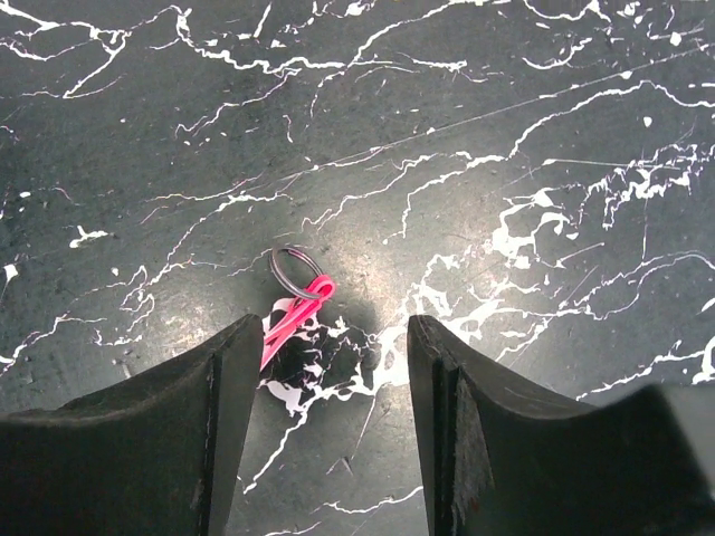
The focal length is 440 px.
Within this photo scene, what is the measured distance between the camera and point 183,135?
199 millimetres

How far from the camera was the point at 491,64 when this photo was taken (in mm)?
219

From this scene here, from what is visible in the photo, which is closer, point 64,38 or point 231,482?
point 231,482

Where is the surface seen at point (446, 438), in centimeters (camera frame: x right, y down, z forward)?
(1.8, 3.5, 9.2)

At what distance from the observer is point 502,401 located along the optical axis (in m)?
0.072

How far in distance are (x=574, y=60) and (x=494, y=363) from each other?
0.199 metres

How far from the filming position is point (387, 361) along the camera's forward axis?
0.208 m

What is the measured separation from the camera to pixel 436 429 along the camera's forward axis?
102mm

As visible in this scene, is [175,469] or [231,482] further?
[231,482]

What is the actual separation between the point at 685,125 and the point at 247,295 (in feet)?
0.802

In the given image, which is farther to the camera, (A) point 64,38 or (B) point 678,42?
(B) point 678,42

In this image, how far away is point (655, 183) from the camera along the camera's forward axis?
229mm

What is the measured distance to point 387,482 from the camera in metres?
0.207

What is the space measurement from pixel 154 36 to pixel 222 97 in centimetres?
4.1

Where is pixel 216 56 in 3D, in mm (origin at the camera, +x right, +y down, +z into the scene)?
(-66, -100, 202)

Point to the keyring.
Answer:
(299, 307)

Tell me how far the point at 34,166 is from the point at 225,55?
9.8 centimetres

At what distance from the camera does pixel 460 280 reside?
8.42 inches
